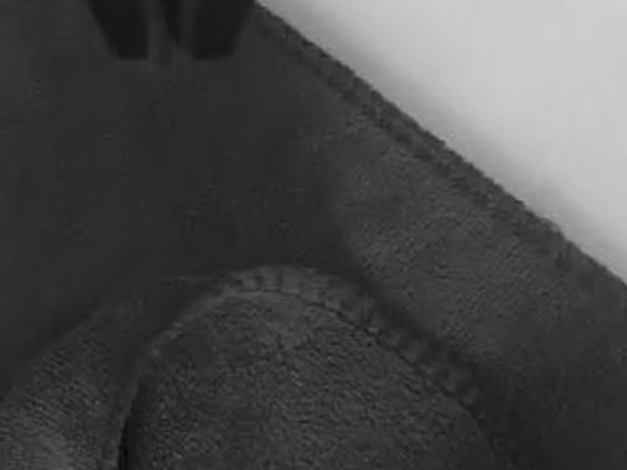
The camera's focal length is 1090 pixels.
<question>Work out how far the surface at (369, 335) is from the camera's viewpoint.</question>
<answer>211 mm</answer>
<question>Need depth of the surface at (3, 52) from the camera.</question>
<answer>248 mm</answer>
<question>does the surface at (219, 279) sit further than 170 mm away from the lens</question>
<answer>yes</answer>
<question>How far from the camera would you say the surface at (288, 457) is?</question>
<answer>217 mm</answer>
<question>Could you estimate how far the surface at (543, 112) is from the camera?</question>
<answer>209 mm</answer>
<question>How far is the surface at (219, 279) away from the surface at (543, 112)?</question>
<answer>69 mm</answer>
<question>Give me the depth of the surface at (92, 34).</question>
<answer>239 mm</answer>
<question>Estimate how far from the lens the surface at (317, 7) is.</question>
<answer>226 mm</answer>
